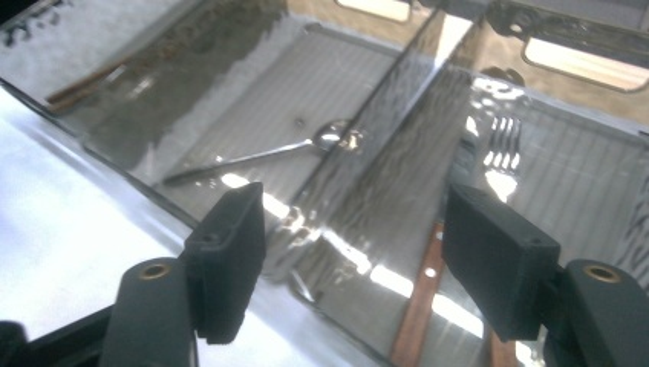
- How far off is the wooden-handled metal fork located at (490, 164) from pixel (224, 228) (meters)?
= 0.248
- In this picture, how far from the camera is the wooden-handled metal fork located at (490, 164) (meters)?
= 0.265
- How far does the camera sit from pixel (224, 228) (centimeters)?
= 7.4
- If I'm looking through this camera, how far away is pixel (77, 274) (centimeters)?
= 25.7
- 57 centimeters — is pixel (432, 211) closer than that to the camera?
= yes
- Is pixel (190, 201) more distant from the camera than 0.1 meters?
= yes
